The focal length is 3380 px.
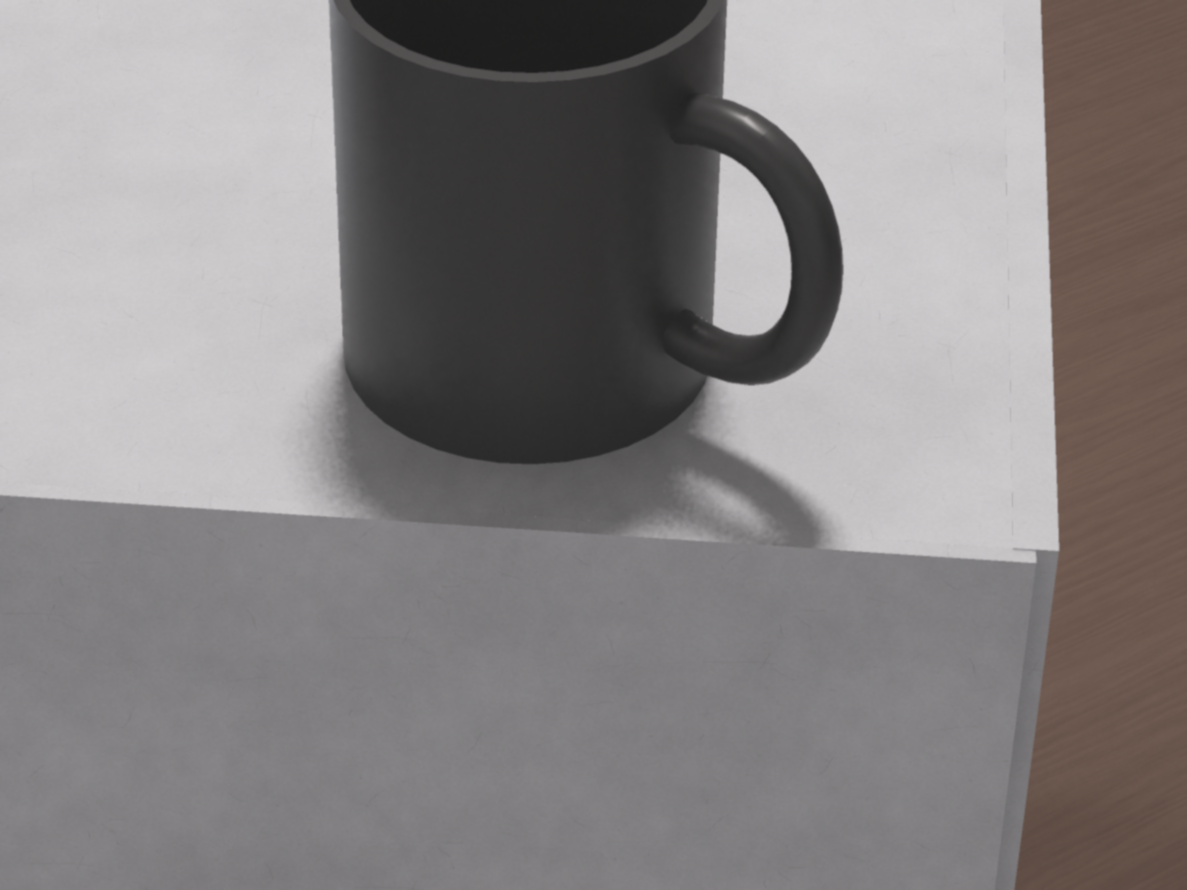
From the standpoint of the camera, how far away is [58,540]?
0.675 m

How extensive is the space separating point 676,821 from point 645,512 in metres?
0.078

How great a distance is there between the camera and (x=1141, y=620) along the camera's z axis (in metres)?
1.290

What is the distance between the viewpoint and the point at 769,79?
0.790 meters

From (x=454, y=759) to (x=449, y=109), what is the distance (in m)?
0.149

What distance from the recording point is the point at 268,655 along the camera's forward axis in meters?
0.689

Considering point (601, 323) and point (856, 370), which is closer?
point (601, 323)

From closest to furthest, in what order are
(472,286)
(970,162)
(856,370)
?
(472,286), (856,370), (970,162)

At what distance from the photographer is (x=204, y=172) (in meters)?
0.757

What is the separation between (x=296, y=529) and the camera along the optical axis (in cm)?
66.8

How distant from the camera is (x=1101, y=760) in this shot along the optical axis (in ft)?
4.035

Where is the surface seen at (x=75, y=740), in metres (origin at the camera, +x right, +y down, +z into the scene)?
(-0.109, 0.062, 0.709)

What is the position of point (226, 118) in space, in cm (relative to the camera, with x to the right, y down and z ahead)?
(-8.4, -7.5, 77.4)

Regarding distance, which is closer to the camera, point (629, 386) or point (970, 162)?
point (629, 386)

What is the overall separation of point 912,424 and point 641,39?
96 millimetres

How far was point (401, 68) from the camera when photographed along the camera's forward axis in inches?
24.74

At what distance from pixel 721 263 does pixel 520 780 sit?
0.396ft

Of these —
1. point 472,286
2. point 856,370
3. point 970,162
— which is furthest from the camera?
point 970,162

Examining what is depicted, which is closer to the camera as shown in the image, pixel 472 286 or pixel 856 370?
pixel 472 286

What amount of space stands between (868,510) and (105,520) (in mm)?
151

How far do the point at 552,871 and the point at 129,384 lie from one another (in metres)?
0.138

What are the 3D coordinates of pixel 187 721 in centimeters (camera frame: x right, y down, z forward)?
(-8.4, 5.8, 70.3)

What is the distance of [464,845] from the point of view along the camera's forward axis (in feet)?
2.360
